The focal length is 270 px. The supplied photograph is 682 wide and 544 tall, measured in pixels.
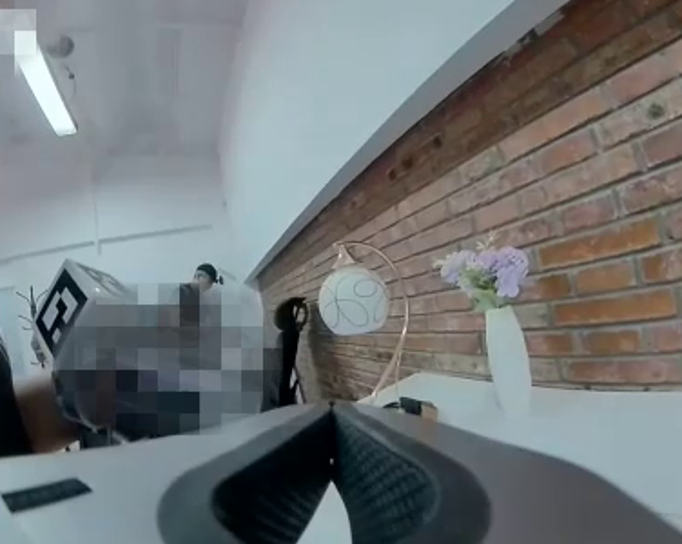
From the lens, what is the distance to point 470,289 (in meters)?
0.47

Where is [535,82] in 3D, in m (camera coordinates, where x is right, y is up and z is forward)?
(0.384, 0.368, 0.408)

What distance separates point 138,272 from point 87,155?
5.023 ft

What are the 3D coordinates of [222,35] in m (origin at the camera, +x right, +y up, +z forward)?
(-0.899, 1.831, 1.604)

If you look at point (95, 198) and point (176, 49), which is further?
point (95, 198)

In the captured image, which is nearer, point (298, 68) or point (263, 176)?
point (298, 68)

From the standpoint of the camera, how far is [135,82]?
1.70 meters

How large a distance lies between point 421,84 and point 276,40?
3.340 feet

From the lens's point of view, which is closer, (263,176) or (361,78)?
(361,78)

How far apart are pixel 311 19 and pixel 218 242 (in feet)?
8.23

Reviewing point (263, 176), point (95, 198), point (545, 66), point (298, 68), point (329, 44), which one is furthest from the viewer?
point (95, 198)

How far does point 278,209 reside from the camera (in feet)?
4.53

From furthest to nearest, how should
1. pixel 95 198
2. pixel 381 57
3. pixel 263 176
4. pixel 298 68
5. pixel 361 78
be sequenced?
1. pixel 95 198
2. pixel 263 176
3. pixel 298 68
4. pixel 361 78
5. pixel 381 57

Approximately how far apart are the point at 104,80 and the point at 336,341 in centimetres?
274.8

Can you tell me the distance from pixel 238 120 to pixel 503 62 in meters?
1.96

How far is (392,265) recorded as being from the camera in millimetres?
894

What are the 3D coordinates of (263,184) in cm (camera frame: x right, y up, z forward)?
(-45.0, 51.7, 152.2)

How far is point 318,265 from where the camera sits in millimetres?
1406

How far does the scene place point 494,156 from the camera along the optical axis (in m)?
0.53

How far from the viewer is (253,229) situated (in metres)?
1.94

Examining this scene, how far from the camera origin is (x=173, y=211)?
2.72 m

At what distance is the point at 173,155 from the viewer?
2.84 meters

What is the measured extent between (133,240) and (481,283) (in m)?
3.21
